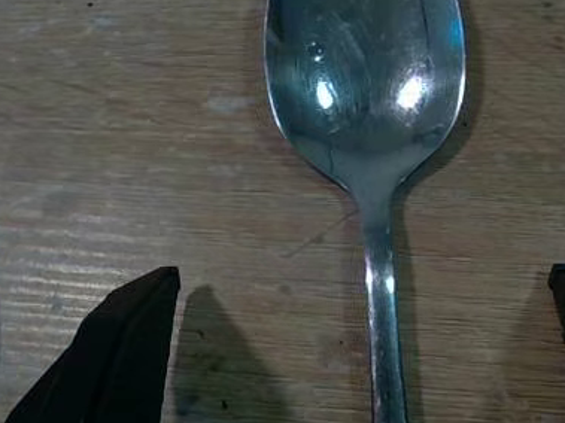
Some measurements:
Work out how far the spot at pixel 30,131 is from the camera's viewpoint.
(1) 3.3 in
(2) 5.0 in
2

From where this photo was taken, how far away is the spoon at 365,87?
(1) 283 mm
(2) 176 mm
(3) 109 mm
3

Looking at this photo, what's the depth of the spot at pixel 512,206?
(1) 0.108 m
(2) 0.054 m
1

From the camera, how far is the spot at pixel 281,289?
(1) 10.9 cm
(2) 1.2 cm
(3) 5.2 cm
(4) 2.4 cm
1

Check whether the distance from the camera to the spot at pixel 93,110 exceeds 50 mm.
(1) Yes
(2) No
1

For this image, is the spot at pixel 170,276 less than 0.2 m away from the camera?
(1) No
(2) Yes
2

